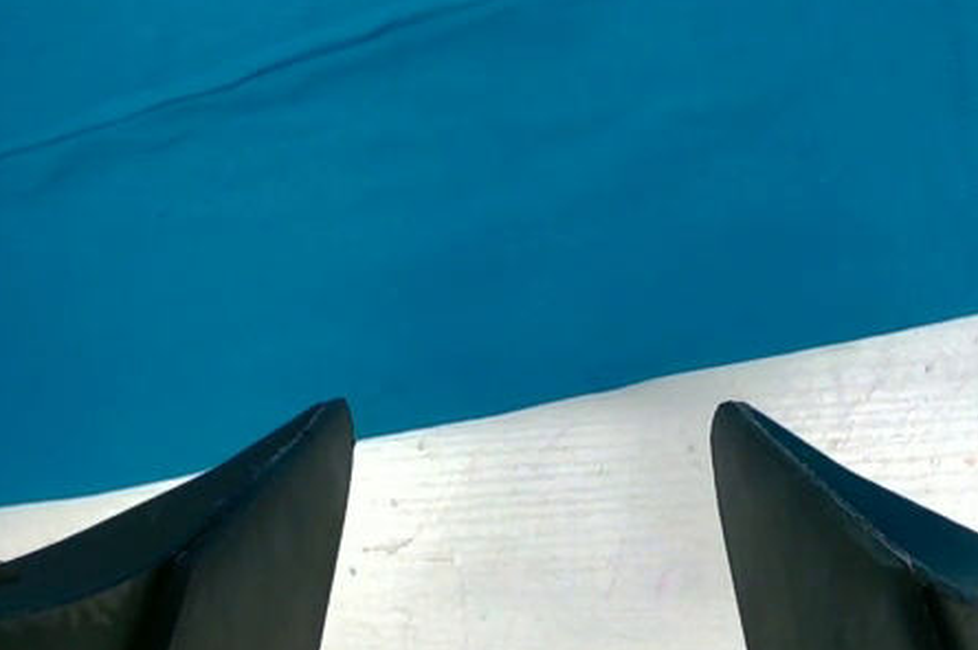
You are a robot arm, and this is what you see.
What's the left-right separation from the fingertips to the cloth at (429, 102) in centimeters?
Answer:
left: 2.9
Robot, how far forward along the tool axis is the cloth from your fingertips in centimeters?
Answer:
11.8
